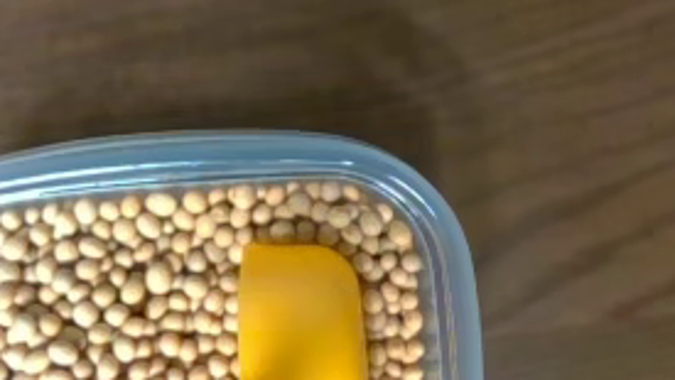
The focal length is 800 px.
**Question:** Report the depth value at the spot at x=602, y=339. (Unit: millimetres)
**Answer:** 298 millimeters

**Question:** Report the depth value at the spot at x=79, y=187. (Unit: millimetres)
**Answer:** 213 millimeters

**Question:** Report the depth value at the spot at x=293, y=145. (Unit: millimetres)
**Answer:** 216 millimeters

